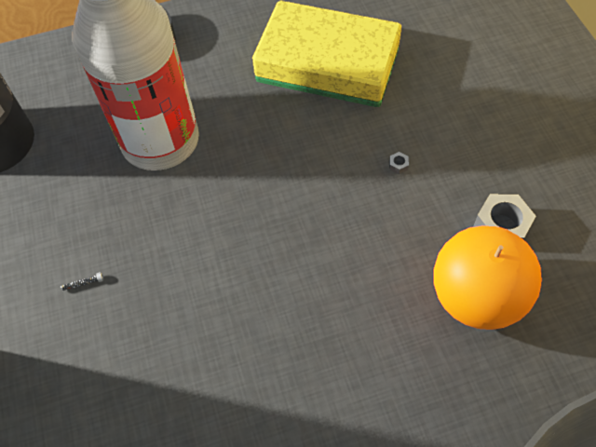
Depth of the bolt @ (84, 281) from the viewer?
0.438 meters
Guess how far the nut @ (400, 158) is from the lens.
0.477 meters
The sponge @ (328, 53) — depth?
0.498 meters
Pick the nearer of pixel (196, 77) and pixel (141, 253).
pixel (141, 253)
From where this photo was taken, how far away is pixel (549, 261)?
0.437 meters
